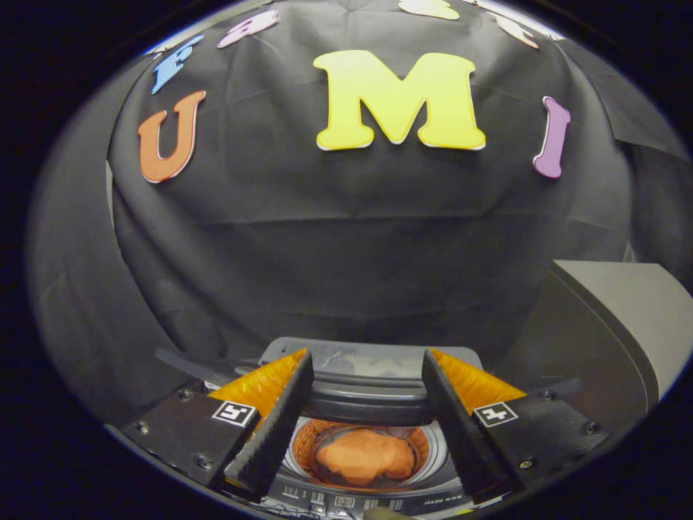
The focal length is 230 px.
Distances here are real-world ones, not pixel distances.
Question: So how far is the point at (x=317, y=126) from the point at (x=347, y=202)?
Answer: Straight line: 20.9 cm.

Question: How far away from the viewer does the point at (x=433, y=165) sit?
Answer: Roughly 42.8 cm from the viewpoint.

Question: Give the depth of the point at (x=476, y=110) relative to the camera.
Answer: 34.3 cm.

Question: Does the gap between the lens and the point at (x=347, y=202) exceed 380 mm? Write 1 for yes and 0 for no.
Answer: 1

